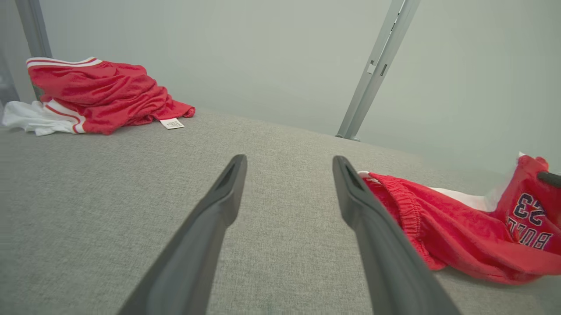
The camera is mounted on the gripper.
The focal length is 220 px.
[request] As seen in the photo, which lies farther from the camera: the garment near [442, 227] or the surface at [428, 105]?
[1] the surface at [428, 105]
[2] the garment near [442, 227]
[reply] 1
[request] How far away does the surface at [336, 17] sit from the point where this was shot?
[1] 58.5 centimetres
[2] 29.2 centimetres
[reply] 1
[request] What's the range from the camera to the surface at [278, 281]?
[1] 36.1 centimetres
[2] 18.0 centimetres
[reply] 2
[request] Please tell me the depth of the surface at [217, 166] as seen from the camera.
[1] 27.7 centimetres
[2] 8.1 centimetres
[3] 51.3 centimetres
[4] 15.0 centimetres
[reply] 1
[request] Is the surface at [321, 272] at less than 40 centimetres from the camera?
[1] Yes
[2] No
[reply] 1
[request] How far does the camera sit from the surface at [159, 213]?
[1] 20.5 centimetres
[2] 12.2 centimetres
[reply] 1
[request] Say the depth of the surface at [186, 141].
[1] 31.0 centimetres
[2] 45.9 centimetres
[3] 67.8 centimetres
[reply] 1
